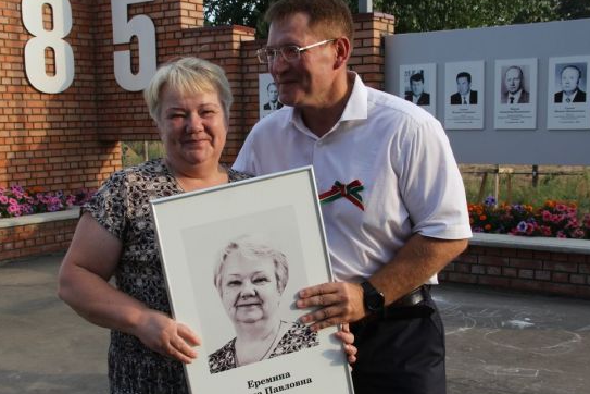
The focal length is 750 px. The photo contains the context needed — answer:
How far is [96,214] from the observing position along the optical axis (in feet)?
6.62

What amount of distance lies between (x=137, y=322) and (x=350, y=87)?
3.29ft

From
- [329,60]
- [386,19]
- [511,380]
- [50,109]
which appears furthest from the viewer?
[50,109]

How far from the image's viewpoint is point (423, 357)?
2.35 metres

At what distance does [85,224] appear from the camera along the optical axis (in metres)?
2.03

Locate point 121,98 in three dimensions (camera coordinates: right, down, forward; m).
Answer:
(-2.46, -1.39, 10.62)

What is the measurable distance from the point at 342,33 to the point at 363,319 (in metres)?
0.87

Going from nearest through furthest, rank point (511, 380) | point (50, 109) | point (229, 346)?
point (229, 346) → point (511, 380) → point (50, 109)

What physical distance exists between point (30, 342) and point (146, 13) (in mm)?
5604

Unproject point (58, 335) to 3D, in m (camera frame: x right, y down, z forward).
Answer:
(-1.88, 1.10, 5.92)

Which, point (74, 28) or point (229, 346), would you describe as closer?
point (229, 346)

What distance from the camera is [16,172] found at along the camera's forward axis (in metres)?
9.89

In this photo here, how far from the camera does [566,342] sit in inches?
217

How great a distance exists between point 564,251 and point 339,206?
5.09 m

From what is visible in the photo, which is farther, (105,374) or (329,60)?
(105,374)

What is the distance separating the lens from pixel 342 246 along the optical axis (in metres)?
2.31

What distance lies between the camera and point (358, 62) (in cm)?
827

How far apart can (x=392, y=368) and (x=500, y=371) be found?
285cm

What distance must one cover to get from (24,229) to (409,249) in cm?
770

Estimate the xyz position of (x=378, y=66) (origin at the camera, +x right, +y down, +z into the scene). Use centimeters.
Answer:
(91, -141, 822)

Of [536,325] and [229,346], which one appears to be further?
[536,325]

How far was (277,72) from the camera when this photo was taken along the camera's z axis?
2.26 metres

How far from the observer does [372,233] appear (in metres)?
2.29
